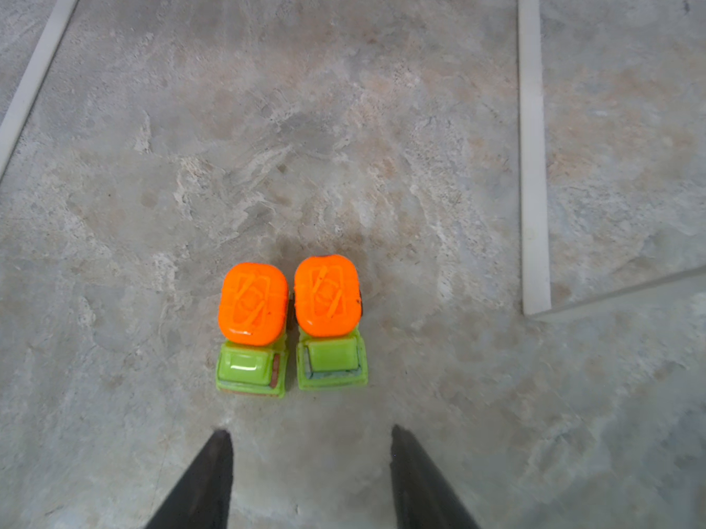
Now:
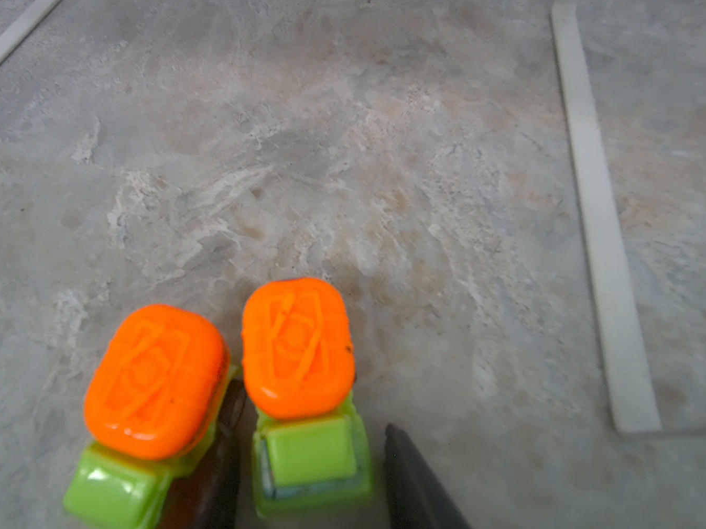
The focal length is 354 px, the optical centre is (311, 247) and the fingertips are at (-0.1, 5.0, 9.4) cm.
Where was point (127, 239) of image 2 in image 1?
[193, 212]
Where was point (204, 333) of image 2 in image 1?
[277, 275]
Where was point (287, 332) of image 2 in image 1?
[322, 289]
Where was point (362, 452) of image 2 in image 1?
[362, 357]
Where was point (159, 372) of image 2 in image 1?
[257, 299]
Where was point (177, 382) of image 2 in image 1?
[270, 303]
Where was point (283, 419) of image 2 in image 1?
[318, 337]
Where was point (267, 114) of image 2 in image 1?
[282, 99]
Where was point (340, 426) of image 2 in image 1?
[351, 342]
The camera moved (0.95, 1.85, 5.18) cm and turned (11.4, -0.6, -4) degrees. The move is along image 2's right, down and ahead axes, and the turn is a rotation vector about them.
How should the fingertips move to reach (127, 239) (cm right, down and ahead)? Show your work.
In image 1: (193, 212)
Lens distortion: small
Corrected for the turn = (193, 212) rotated by (-11.4, 0.6, 4) degrees = (198, 275)
Shift in x = 198 - 127 = 71 px
Pixels from centre = 198 - 311 = -113 px
Depth = (focal length · move right - pixels from centre · move ahead) / shift = (354 · 0.95 - (-113) · 5.18) / 71 = (336.3 - (-585.34)) / 71 = 921.64 / 71 = 13.0 cm
Right of the camera = (x - centre x) · depth / focal length = (127 - 311) · 13.0 / 354 = -6.8 cm
Down from the camera = (y - centre y) · depth / focal length = (239 - 247) · 13.0 / 354 = -0.3 cm
Offset = (right, down, depth) - fingertips = (-6.8, -0.3, 13.0) - (-0.1, 5.0, 9.4) = (-6.7, -5.3, 3.6) cm
Between the fingers? no
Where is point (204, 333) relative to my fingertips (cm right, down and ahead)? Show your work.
In image 1: (277, 275)
Lens distortion: small
Corrected for the turn = (277, 275) rotated by (-11.4, 0.6, 4) degrees = (275, 345)
Shift in x = 275 - 204 = 71 px
Pixels from centre = 275 - 311 = -36 px
Depth = (focal length · move right - pixels from centre · move ahead) / shift = (354 · 0.95 - (-36) · 5.18) / 71 = (336.3 - (-186.48)) / 71 = 522.78 / 71 = 7.4 cm
Right of the camera = (x - centre x) · depth / focal length = (204 - 311) · 7.4 / 354 = -2.2 cm
Down from the camera = (y - centre y) · depth / focal length = (333 - 247) · 7.4 / 354 = 1.8 cm
Offset = (right, down, depth) - fingertips = (-2.2, 1.8, 7.4) - (-0.1, 5.0, 9.4) = (-2.1, -3.2, -2.0) cm
Between the fingers? no
